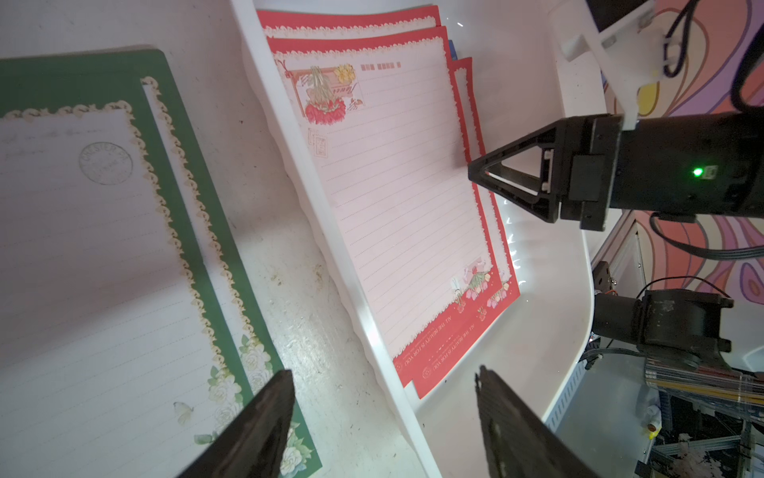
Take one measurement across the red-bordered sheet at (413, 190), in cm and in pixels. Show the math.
Physical size ≈ 27.8 cm
Endpoints: (358, 38), (471, 345)
Size in the image = √((471 - 358)² + (345 - 38)²) = 327 px
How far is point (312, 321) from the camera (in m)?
0.186
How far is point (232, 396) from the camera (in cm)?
15.9
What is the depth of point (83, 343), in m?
0.125
